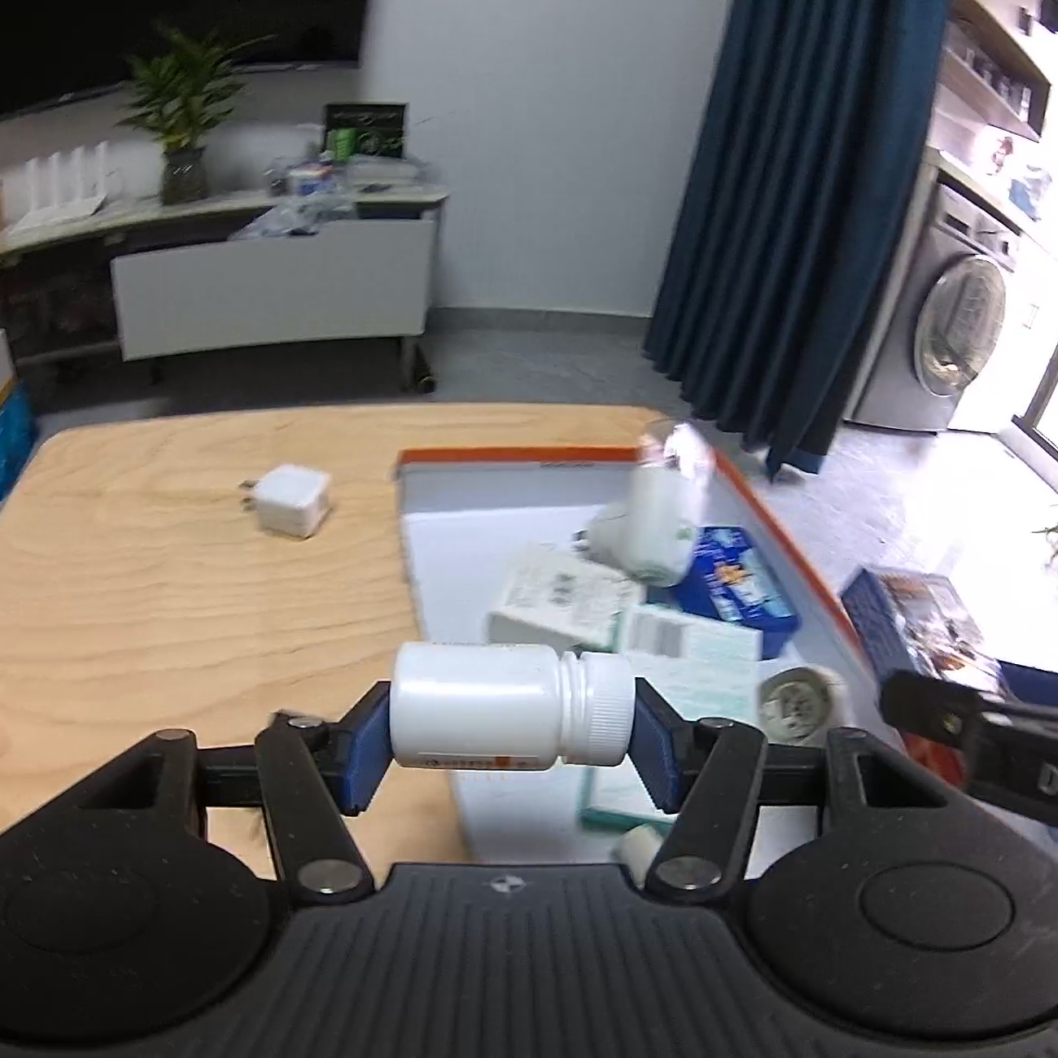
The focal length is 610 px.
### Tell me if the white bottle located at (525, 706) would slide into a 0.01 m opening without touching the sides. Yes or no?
No

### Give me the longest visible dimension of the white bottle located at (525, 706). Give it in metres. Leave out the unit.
0.054

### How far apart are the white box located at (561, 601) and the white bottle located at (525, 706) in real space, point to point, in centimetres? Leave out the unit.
19.1

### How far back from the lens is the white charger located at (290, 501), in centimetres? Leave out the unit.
34.9

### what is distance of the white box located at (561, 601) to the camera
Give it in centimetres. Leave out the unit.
32.0

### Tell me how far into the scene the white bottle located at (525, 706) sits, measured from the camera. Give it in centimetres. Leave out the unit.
13.1

